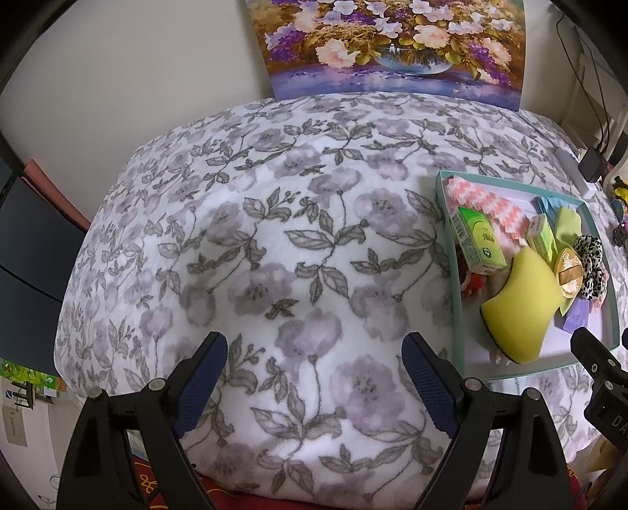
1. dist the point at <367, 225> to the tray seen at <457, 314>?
roughly 5.4 in
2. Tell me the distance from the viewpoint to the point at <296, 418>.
roughly 7.6 in
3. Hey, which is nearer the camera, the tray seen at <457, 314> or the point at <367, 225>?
the tray seen at <457, 314>
